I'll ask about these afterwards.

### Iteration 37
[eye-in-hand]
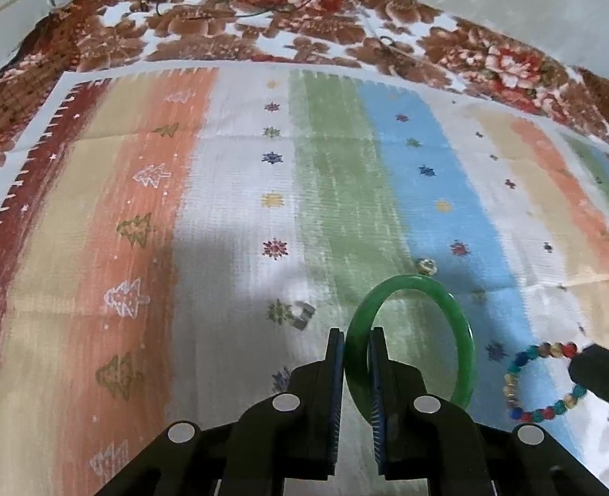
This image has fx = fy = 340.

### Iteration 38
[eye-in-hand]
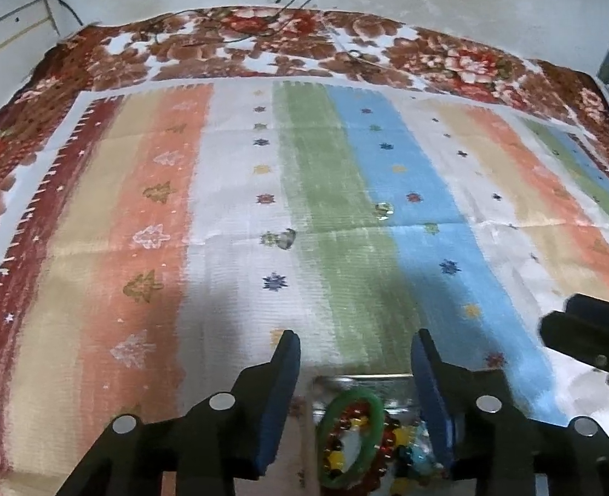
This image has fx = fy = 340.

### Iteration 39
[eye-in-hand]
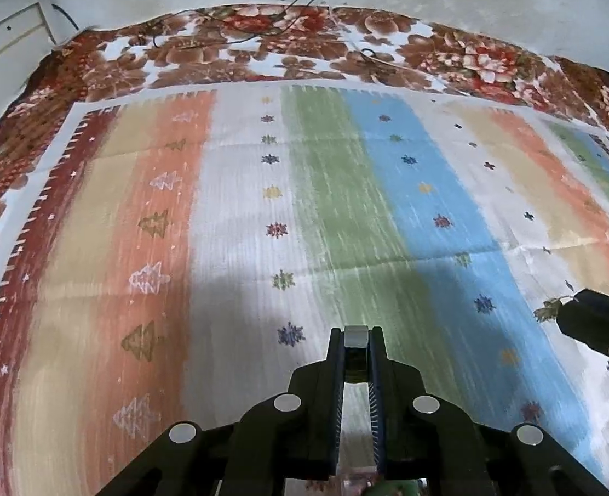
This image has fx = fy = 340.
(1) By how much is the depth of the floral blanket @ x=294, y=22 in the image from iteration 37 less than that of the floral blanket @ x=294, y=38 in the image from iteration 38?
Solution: 6.4 inches
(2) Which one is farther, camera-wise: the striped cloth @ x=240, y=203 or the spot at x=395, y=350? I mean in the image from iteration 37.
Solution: The striped cloth @ x=240, y=203
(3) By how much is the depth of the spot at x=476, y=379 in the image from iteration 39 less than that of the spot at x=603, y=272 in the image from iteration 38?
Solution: 4.6 inches
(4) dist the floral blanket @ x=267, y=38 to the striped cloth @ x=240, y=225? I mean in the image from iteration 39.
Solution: About 24.1 inches
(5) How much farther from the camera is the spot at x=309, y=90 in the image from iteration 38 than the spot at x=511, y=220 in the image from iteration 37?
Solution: 9.4 inches
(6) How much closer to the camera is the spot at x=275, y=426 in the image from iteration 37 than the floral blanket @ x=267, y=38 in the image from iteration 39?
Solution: 25.4 inches
